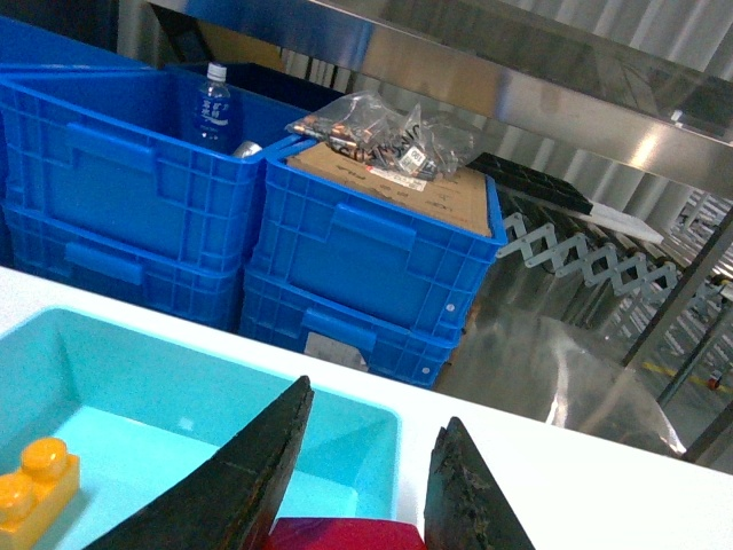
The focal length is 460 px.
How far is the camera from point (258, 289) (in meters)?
0.626

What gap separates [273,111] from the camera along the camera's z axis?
2.870 feet

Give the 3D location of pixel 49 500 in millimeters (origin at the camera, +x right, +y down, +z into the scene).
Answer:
(-214, 142, 304)

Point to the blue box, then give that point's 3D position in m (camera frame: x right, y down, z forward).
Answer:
(173, 367), at (-0.166, 0.068, 0.383)

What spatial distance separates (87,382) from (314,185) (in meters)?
0.310

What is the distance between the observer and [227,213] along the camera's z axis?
1.809ft

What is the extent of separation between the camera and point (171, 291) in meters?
0.600

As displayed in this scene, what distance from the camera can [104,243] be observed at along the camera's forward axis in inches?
22.56

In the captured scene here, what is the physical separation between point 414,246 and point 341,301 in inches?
4.98

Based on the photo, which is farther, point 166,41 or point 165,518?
point 166,41

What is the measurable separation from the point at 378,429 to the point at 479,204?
45.2 cm

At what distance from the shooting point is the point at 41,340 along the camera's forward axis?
0.360 metres

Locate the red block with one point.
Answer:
(345, 534)

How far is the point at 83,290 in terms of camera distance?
0.555 meters

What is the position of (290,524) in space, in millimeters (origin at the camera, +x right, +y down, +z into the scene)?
(-16, 45, 87)

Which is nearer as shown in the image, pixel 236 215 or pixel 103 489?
pixel 103 489

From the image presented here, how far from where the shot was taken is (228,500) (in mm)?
64

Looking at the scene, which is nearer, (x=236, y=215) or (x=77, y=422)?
(x=77, y=422)

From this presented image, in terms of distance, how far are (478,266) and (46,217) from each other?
544 millimetres

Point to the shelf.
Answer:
(481, 59)
